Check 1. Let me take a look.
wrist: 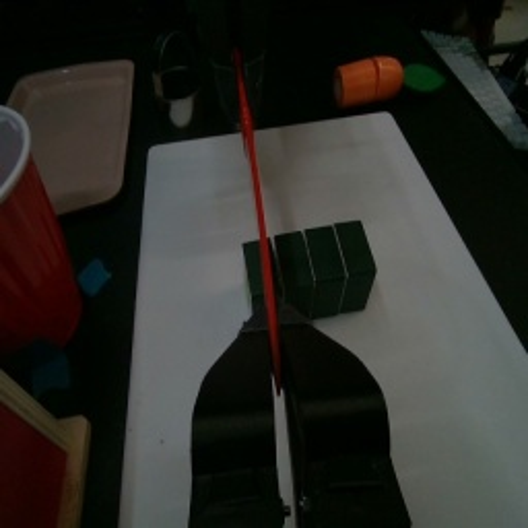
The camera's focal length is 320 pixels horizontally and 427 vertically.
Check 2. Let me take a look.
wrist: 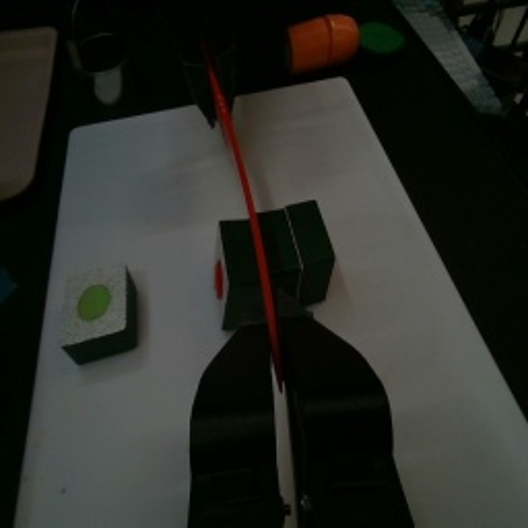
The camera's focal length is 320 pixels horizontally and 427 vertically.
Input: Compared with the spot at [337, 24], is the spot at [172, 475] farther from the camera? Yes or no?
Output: no
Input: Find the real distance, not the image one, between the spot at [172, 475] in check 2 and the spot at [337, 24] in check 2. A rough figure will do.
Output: Just about 30 cm.
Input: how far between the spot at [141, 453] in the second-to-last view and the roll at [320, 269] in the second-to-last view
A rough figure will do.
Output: ~13 cm
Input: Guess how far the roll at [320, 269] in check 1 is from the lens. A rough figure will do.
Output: Maybe 19 cm.
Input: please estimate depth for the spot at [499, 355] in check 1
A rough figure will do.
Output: 20 cm or so.
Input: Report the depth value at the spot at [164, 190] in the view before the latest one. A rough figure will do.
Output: Approximately 28 cm.
